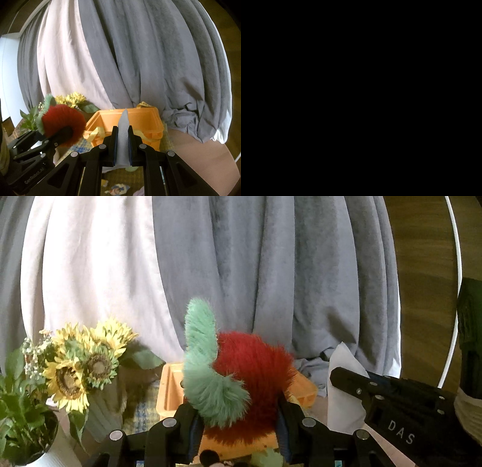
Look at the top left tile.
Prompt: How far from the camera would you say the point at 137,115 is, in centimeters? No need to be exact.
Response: 43 centimeters

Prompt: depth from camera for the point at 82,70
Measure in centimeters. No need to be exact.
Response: 46 centimeters

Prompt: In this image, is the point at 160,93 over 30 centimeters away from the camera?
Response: Yes

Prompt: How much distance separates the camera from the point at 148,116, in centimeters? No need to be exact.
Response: 43 centimeters

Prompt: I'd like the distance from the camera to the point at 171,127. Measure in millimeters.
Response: 456 millimeters

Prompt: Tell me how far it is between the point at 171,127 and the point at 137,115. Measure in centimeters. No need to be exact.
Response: 22 centimeters

